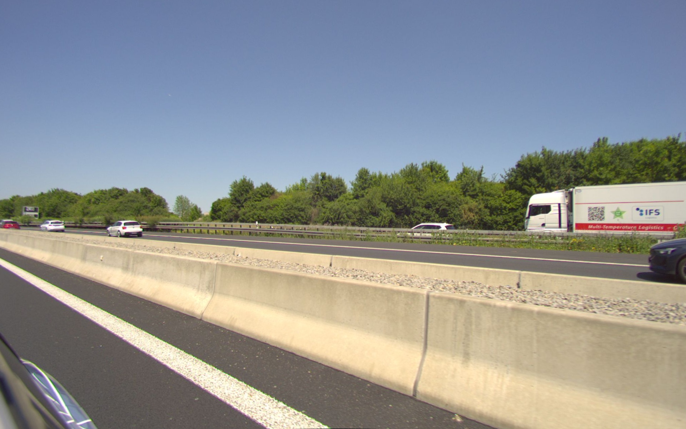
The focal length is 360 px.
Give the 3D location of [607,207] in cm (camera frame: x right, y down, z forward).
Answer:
(1649, -32, 2176)

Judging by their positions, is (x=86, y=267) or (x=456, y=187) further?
(x=456, y=187)

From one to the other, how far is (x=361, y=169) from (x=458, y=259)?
49185mm

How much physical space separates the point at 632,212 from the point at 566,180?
26410mm

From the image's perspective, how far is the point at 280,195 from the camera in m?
75.5

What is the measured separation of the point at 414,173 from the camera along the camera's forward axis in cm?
5667

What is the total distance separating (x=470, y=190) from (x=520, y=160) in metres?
7.44

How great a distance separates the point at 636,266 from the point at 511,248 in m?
5.81

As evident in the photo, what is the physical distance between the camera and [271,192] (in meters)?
73.8

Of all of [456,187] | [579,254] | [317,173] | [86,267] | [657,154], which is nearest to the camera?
[86,267]

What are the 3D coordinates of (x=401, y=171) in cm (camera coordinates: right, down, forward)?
(1130, -724, 6355)

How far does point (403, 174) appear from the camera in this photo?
5813 centimetres

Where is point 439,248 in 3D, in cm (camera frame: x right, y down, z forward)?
(487, 163, 1702)

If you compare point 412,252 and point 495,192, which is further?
point 495,192

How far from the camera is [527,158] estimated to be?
47306 millimetres

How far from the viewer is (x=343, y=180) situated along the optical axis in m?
69.9

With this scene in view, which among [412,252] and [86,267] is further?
[412,252]

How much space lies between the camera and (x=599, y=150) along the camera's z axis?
44701mm

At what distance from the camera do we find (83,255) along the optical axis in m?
9.77

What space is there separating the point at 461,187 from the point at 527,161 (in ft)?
30.9

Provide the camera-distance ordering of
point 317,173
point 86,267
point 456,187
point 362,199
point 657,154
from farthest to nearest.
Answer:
point 317,173
point 362,199
point 456,187
point 657,154
point 86,267

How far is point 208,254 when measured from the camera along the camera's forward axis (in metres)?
9.46

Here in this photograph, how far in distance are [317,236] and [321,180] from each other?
4025cm
